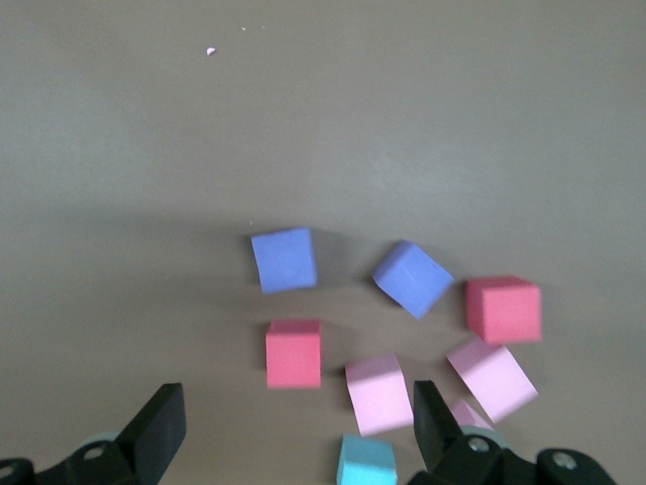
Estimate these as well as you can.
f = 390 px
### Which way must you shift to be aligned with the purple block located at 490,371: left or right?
right

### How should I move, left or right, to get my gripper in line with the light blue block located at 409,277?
right

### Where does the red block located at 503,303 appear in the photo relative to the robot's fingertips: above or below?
above

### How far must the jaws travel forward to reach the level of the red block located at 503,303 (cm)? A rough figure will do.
25

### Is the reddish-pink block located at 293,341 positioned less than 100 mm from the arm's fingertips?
nope

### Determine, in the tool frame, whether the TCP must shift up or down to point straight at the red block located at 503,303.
down

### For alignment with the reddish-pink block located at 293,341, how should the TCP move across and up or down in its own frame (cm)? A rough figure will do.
left by 2; down by 8

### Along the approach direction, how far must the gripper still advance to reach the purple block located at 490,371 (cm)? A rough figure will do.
25

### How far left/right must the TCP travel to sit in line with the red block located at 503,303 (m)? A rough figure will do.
right by 0.20

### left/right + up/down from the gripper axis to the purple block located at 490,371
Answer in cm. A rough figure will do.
right by 19; down by 11

